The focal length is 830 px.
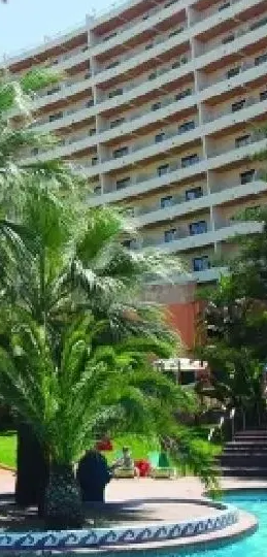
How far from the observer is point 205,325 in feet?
121

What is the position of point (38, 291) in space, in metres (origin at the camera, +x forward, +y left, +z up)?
(14.45, 1.64, -0.23)

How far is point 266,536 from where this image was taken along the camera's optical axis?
14.3 meters

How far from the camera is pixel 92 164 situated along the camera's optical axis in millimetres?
69527

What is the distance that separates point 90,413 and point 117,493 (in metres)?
6.76

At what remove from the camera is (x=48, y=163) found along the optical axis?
51.1 feet

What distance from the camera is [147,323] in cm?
1668

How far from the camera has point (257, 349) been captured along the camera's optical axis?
2492cm

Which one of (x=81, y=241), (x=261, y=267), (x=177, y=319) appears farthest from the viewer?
(x=177, y=319)

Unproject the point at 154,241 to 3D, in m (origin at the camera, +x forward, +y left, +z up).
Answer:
(62.67, -1.55, 2.74)

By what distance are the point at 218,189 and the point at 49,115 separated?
2379 cm

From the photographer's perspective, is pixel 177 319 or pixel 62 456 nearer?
pixel 62 456

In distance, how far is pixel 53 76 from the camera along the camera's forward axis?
616 inches

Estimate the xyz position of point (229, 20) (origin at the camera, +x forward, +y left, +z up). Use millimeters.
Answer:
(57271, -6509, 17480)

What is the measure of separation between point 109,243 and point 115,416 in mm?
3741

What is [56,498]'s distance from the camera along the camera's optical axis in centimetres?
1270

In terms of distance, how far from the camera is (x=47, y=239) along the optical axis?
14128 millimetres

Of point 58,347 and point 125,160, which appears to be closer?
point 58,347

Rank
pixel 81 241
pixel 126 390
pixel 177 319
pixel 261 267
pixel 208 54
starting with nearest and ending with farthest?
pixel 126 390
pixel 81 241
pixel 261 267
pixel 177 319
pixel 208 54

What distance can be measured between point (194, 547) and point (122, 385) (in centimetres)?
267

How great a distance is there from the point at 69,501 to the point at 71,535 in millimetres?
866

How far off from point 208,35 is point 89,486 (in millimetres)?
48924

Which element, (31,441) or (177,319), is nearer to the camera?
(31,441)
